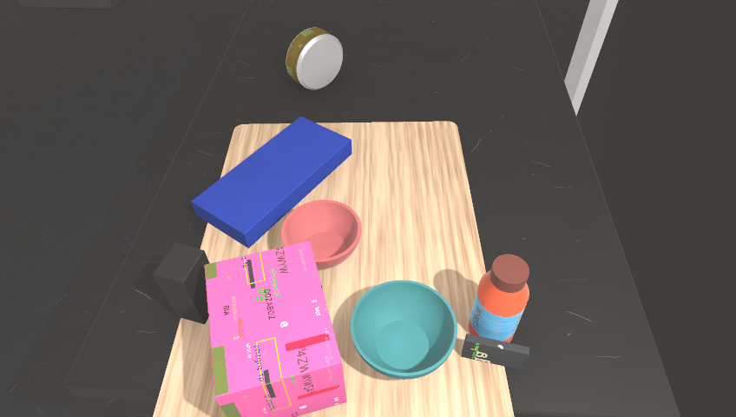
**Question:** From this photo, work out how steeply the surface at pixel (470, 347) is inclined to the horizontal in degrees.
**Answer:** 90°

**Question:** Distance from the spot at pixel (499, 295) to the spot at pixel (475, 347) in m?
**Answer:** 0.061 m

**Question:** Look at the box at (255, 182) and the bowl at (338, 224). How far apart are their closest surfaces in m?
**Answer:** 0.033 m

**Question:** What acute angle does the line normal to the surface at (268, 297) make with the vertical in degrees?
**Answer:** 0°

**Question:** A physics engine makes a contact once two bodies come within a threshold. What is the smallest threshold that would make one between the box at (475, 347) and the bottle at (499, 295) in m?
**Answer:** 0.007 m

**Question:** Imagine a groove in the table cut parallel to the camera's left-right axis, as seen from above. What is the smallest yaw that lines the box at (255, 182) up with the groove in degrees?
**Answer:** 54°

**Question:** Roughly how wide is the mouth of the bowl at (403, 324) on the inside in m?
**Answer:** 0.089 m

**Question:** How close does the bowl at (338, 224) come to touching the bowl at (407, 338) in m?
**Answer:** 0.048 m

